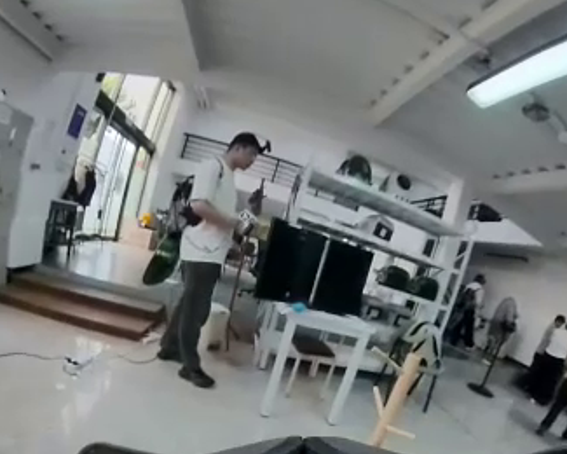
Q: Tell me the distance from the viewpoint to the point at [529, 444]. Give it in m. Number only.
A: 1.38
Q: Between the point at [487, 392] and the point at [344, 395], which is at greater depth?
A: point at [487, 392]
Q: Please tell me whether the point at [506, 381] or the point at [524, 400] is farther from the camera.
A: point at [506, 381]
